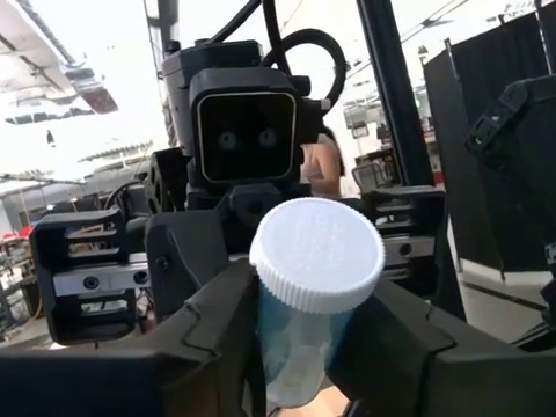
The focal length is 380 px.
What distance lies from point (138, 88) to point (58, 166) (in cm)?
147.7

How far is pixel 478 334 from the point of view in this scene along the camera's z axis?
6.6 centimetres

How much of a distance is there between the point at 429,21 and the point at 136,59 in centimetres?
352.9

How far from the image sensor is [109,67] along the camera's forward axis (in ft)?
15.519

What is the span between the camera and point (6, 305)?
4.582 m

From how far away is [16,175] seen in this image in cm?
479.5

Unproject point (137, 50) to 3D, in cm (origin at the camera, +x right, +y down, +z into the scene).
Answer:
(-180.6, -202.6, 475.0)

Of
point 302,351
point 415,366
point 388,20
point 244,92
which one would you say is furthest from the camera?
point 388,20

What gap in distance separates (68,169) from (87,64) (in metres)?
1.375

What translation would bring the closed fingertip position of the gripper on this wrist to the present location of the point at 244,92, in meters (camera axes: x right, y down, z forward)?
(-0.022, -0.073, 0.062)

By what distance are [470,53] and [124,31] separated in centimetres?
377.0

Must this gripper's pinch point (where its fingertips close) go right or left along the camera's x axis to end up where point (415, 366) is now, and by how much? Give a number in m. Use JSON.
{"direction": "right", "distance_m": 0.016}

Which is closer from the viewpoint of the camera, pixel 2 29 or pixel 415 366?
pixel 415 366

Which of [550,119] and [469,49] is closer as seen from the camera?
[550,119]

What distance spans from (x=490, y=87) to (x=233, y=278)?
9.705 ft

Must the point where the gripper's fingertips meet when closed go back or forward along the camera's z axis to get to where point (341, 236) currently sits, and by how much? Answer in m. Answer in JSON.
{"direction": "back", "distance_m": 0.024}

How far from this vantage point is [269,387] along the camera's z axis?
10.6cm

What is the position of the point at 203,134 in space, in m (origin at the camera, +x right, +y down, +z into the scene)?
(-0.035, -0.034, 0.175)

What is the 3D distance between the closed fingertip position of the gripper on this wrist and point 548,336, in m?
0.712

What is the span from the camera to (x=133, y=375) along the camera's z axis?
3.4 cm

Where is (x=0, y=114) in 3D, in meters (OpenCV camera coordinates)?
(-3.587, -1.220, 4.713)

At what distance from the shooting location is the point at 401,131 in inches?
20.48

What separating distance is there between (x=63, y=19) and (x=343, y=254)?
4.952 meters

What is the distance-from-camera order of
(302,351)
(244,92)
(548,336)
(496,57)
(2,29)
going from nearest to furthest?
1. (302,351)
2. (244,92)
3. (548,336)
4. (496,57)
5. (2,29)

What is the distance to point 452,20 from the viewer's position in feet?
9.806

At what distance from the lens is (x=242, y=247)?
0.574 ft
